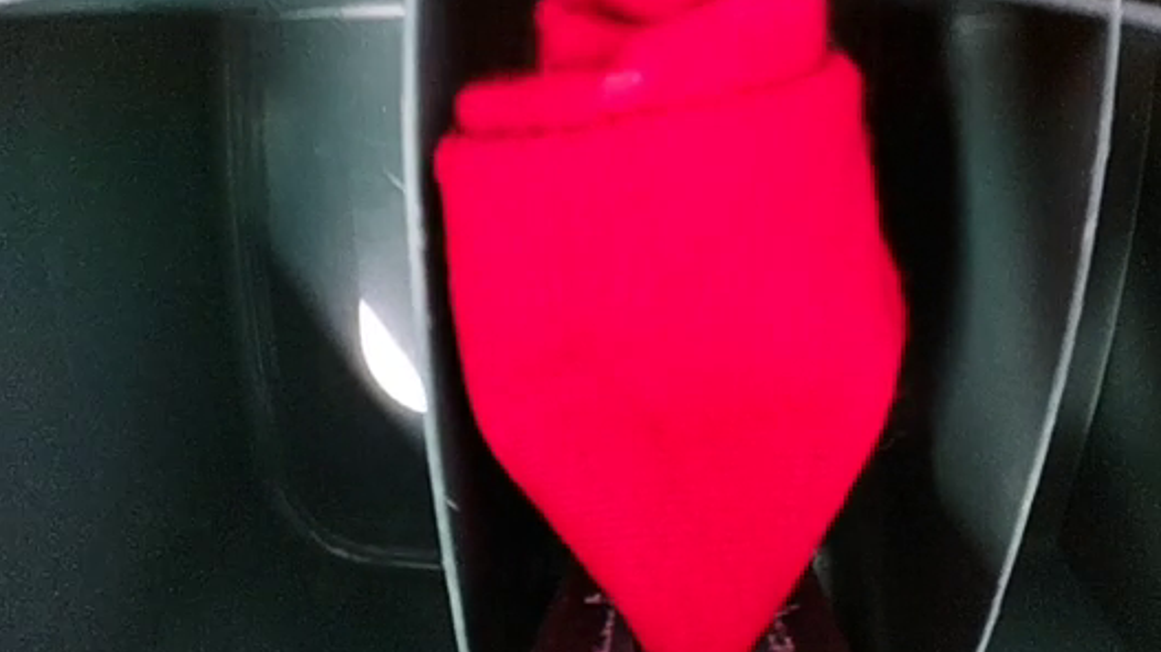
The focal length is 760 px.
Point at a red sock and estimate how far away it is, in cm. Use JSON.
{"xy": [675, 283], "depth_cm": 5.6}
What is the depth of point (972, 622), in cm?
8.0
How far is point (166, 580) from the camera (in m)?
0.09
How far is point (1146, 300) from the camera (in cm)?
12.9
